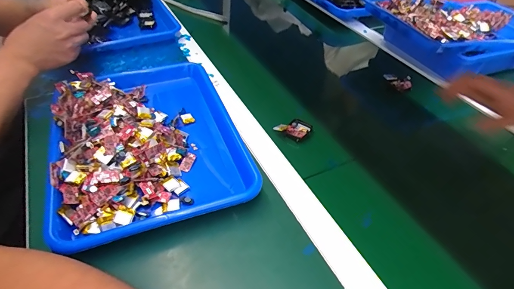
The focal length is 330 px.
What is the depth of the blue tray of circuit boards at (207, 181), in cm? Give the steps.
Endpoints: (42, 230), (257, 166)
Actual size ≈ 33.2 cm
Apparent size = √((257 - 42)² + (230 - 166)²) = 224 px
Distance from the camera = focal length · actual size / apparent size = 330 · 33.2 / 224 = 48.9 cm
